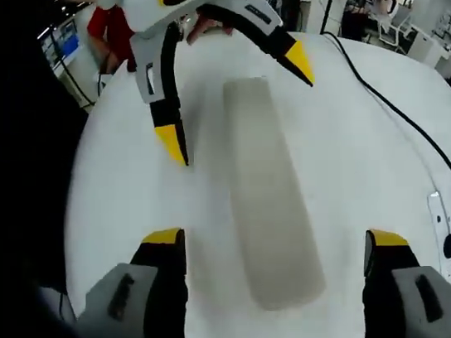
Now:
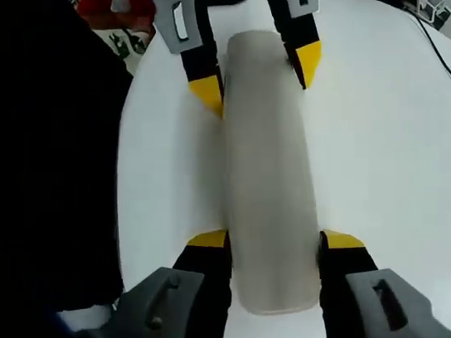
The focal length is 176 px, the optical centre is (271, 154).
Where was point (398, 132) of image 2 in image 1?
[209, 173]
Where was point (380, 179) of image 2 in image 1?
[177, 217]
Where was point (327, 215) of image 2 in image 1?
[134, 236]
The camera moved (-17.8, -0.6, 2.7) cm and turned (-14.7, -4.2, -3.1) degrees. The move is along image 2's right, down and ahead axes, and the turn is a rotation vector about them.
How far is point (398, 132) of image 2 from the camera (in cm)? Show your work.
In image 1: (209, 173)
Lens distortion: too large to triangulate
Depth by eye ~ 14.4 cm
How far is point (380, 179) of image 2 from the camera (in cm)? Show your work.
In image 1: (177, 217)
Lens distortion: too large to triangulate
Depth by eye ~ 13.3 cm
